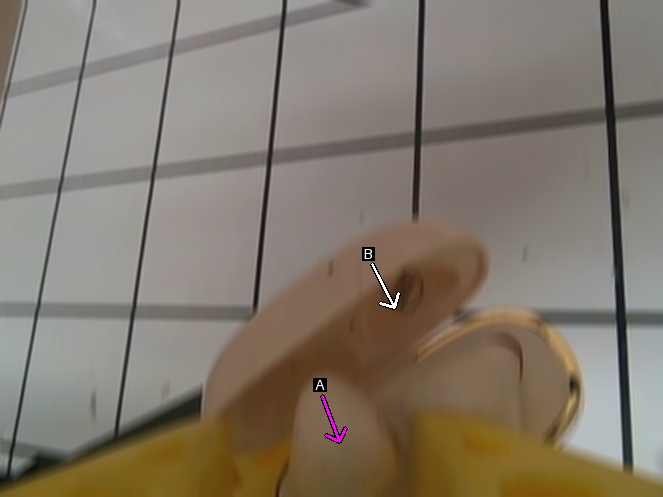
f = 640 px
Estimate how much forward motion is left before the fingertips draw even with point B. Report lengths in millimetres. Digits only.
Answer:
18
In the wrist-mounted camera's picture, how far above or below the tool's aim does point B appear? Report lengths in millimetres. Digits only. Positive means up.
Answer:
13
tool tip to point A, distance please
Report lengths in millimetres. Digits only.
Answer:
3
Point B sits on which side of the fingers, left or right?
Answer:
right
